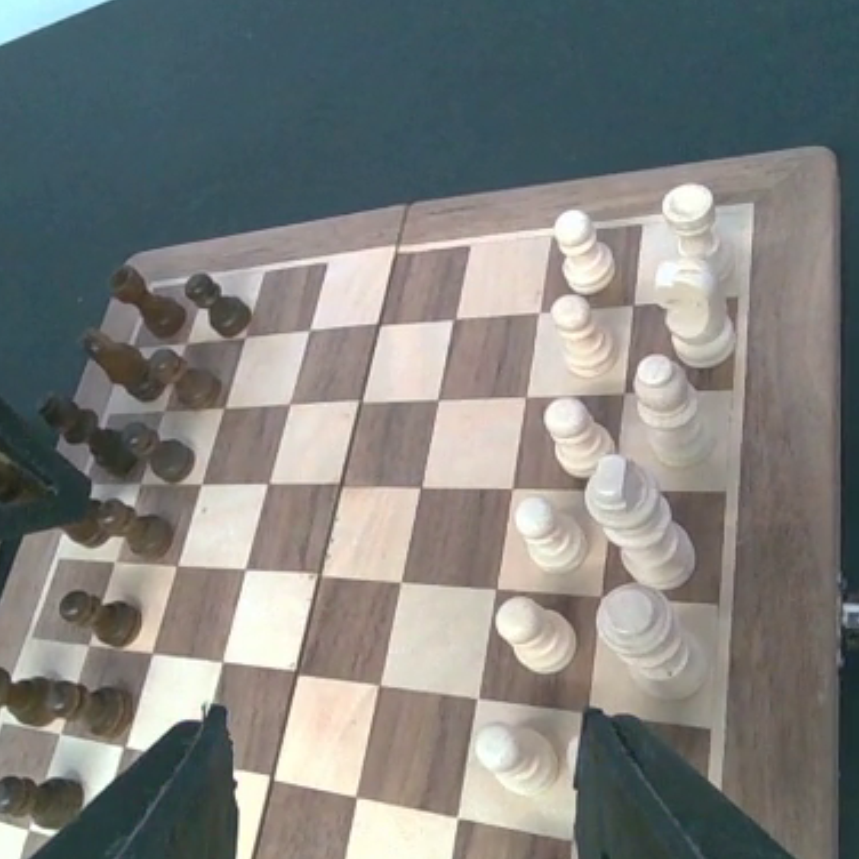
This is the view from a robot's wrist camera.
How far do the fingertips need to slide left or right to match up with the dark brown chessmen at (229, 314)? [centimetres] left: 6.4
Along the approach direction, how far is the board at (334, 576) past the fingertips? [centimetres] 16.0
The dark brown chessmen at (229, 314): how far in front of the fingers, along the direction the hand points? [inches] 10.1
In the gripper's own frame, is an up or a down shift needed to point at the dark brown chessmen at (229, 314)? down
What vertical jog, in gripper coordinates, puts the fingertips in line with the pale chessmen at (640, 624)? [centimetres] down: 3.9
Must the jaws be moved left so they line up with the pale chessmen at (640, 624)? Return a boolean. False
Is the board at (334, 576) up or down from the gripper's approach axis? down
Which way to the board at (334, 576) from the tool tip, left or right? left
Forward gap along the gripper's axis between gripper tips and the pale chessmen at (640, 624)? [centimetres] 7.8
